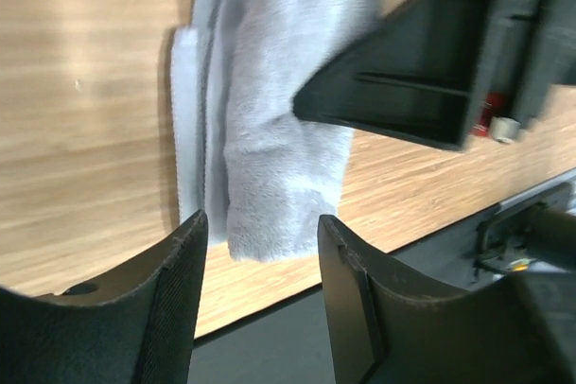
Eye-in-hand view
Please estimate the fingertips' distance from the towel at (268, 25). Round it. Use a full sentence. The towel at (268, 25) sits 8 centimeters from the gripper's fingertips.
